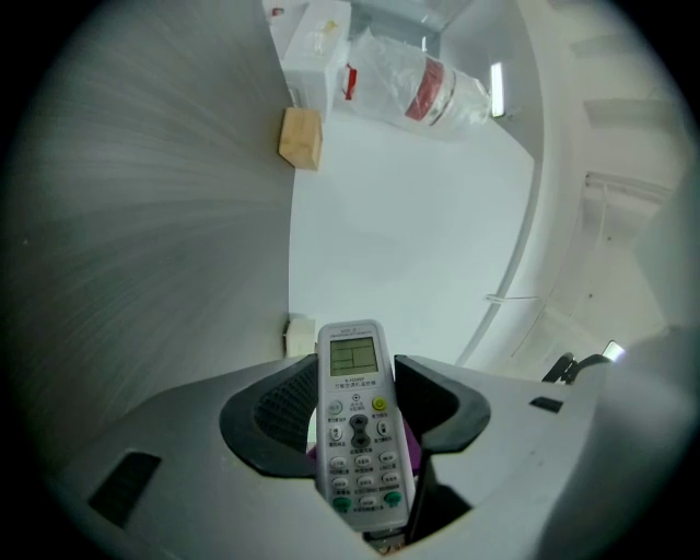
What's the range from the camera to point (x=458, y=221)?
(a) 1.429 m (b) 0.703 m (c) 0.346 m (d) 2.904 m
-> (b)
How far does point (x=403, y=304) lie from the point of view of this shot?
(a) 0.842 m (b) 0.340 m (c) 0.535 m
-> (a)
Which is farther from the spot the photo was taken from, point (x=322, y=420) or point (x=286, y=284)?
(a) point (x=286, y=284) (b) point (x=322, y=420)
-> (a)
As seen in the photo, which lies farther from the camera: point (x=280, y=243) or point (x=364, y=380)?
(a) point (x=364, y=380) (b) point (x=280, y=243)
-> (b)
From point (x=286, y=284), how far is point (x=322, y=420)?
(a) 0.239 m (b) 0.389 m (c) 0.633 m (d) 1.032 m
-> (c)
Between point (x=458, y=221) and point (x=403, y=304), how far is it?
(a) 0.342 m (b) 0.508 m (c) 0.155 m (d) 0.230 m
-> (b)
